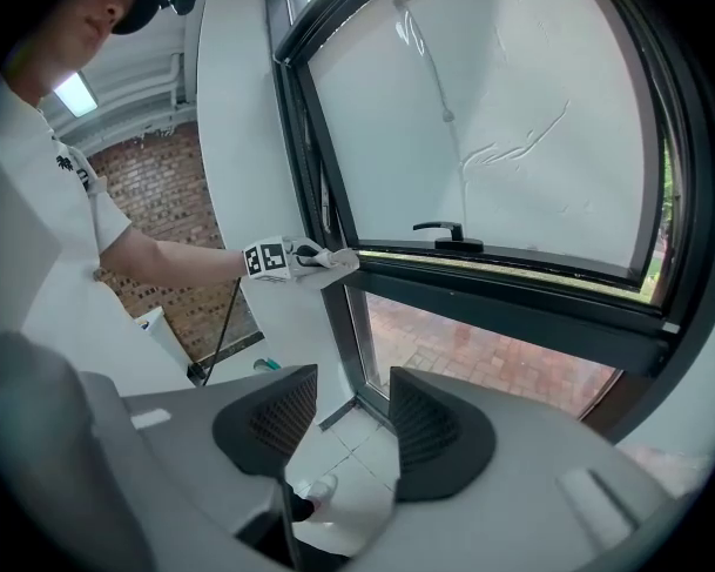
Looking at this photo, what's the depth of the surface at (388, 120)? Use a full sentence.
From where the picture was taken, the surface at (388, 120) is about 34.4 centimeters away.

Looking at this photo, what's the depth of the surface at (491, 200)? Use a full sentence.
From where the picture was taken, the surface at (491, 200) is about 29.0 centimeters away.

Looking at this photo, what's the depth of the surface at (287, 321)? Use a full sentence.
From where the picture was taken, the surface at (287, 321) is about 63.9 centimeters away.

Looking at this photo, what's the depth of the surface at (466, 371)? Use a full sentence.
From where the picture was taken, the surface at (466, 371) is about 95.4 centimeters away.

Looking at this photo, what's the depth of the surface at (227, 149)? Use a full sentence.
From where the picture was taken, the surface at (227, 149) is about 37.2 centimeters away.

